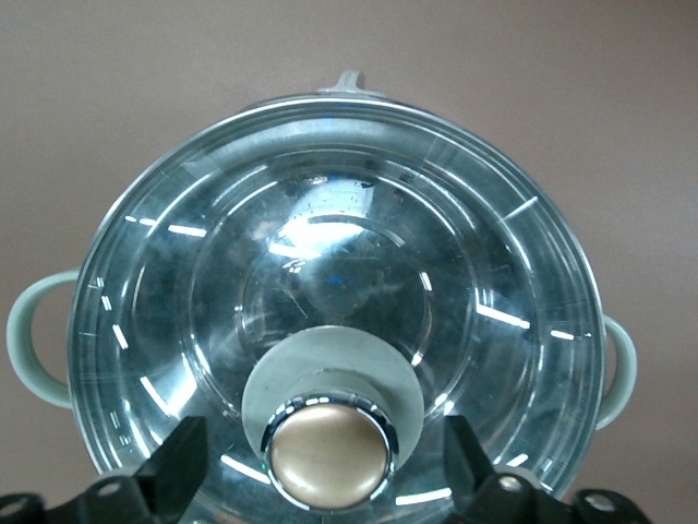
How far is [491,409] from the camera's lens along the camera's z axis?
209 mm

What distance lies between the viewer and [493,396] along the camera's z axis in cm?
20.9

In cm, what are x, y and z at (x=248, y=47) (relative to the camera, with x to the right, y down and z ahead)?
(-7.2, -15.1, 28.9)

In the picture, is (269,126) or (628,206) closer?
(269,126)

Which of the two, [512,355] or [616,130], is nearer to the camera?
[512,355]

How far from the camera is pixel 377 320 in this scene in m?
0.211

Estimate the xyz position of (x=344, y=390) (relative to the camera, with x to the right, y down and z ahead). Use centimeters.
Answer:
(-0.3, 4.0, 13.9)

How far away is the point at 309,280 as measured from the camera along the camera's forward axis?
0.206 m

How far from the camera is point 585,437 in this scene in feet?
0.634

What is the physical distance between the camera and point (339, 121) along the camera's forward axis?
6.67 inches

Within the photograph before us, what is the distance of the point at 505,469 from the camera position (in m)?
0.174

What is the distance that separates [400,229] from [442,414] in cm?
9.7

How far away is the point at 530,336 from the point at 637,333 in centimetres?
20.1

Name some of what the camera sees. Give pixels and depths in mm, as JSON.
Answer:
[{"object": "tan knob", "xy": [331, 453], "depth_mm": 136}, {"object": "lid", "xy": [327, 251], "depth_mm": 203}]

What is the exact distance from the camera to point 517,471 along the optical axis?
0.166 metres

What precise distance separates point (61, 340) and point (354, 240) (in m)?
0.264

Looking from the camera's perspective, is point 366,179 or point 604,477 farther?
point 604,477

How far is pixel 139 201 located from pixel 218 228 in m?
0.036
